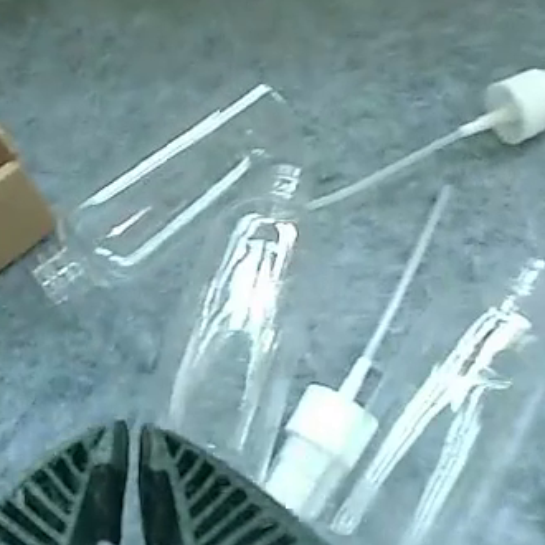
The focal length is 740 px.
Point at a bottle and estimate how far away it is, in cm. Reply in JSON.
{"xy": [227, 364], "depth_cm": 26.0}
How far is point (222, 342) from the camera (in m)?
0.265
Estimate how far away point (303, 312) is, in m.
0.264
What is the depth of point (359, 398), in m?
0.244
